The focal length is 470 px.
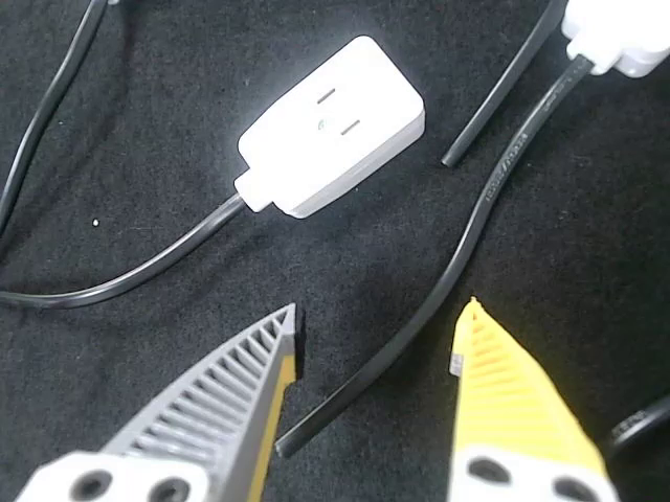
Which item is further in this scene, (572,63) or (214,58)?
(214,58)

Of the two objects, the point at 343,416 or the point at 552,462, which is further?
the point at 343,416

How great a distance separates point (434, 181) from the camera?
0.14 m

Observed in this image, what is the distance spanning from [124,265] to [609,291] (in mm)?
150

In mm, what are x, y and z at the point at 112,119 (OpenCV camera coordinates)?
(-78, -46, 175)

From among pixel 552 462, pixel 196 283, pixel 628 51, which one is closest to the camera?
pixel 552 462

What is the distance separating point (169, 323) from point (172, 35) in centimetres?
10.4

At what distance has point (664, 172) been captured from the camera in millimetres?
127

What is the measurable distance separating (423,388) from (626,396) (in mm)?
51

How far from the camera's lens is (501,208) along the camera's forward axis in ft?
0.45

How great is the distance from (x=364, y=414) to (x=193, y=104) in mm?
118

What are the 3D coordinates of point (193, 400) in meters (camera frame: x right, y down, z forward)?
(-0.025, 0.030, 0.092)

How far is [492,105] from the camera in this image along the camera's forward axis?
13.7 centimetres

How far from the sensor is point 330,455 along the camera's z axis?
0.14m

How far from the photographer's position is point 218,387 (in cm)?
9.5

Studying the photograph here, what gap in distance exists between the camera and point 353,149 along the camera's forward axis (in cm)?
13.1

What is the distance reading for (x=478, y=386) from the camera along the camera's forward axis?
97mm

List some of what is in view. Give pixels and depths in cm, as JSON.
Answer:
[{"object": "black counter", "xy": [157, 84], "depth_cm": 17.2}, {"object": "outlet socket", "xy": [330, 127], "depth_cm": 13.2}]
